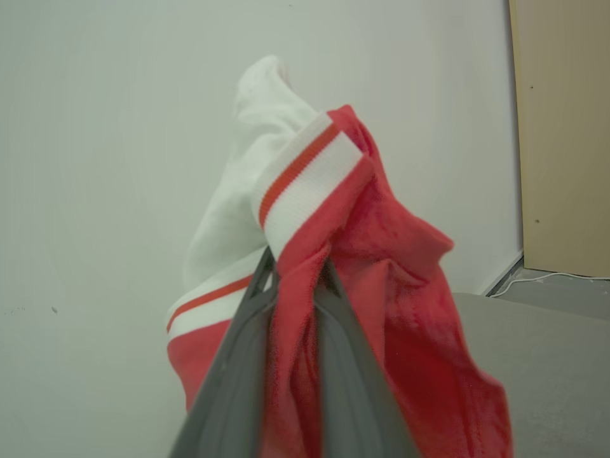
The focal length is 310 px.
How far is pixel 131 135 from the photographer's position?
1.305 ft

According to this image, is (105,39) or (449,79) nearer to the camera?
(105,39)

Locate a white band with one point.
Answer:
(309, 177)

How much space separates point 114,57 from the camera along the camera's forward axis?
0.381 m

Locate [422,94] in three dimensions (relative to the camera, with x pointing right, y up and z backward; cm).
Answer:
(28.6, 32.8, -77.4)

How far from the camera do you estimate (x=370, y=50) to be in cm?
65.2

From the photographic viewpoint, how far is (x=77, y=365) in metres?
0.360

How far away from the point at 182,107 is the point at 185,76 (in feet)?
0.148

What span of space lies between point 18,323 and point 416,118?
2.701 ft

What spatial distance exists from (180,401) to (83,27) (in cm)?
52.2

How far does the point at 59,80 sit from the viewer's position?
0.345m

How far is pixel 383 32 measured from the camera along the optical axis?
2.234 feet

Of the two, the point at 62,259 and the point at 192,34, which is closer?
the point at 62,259

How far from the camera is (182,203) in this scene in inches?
17.63

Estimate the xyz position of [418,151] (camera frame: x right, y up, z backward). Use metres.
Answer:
(0.271, 0.185, -0.760)

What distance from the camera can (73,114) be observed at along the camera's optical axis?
1.168 feet

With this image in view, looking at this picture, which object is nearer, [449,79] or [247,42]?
[247,42]

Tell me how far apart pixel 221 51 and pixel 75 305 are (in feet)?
1.354
